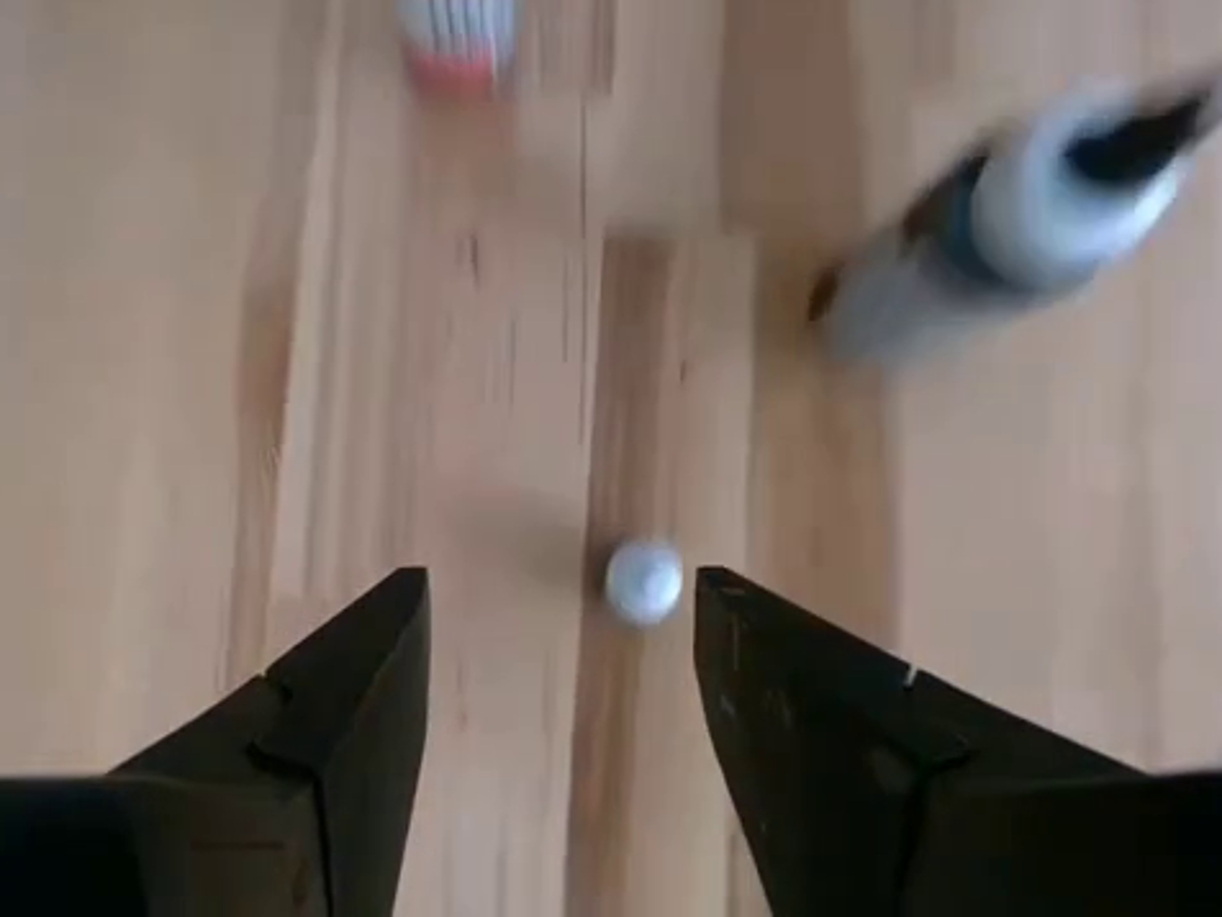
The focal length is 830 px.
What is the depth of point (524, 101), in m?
0.24
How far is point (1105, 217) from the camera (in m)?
0.14
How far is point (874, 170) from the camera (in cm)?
24.1
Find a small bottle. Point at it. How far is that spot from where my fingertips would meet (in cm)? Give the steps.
Where the fingertips would meet: at (574, 597), depth ≈ 10.9 cm
Small bottle: at (1056, 196), depth ≈ 14.4 cm
Ahead = object depth - fingertip depth = 14.4 - 10.9 = 3.5 cm
Right of the fingertips ≈ 8.8 cm
Down from the fingertips ≈ -6.4 cm
Distance = sqrt(ahead^2 + right^2 + down^2) = sqrt(3.5^2 + 8.8^2 + (-6.4)^2) = 11.4 cm
